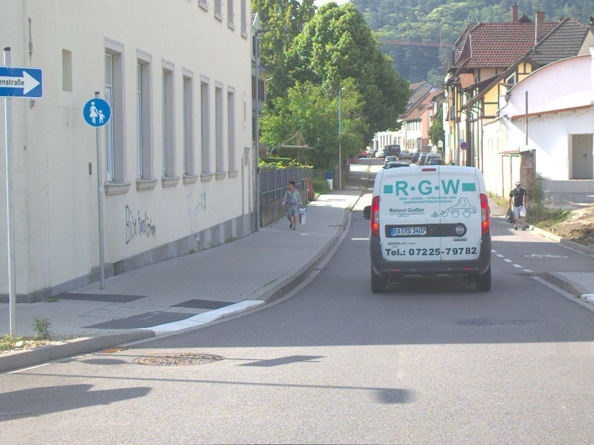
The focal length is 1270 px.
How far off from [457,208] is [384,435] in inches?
404

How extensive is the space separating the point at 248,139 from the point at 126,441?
93.9 ft

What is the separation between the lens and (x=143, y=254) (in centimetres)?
2199

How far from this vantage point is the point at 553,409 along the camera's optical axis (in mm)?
8413

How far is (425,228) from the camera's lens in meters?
17.6

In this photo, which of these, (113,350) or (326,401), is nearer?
(326,401)

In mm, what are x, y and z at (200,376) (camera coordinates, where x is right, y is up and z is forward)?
(-774, -1228, 10193)

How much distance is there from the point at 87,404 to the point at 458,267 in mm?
9390

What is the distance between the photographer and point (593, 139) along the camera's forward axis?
58915 millimetres

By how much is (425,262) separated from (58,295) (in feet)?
16.6

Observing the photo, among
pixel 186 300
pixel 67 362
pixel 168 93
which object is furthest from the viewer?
pixel 168 93

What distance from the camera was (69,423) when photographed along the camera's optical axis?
27.0 feet

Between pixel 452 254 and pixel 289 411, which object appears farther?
pixel 452 254

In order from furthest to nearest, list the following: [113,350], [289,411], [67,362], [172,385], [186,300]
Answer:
[186,300], [113,350], [67,362], [172,385], [289,411]

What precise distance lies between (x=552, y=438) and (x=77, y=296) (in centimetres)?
1020

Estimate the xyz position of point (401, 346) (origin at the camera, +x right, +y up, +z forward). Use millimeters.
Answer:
(985, -1156, 11992)

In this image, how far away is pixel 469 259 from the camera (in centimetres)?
1771

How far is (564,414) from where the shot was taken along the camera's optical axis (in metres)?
8.27

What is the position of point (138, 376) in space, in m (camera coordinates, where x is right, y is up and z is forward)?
(-1.28, -1.23, 10.25)

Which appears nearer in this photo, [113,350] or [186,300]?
[113,350]

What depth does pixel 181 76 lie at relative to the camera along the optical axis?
26069mm

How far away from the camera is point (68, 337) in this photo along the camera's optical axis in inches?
496

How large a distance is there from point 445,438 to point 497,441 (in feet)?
1.03
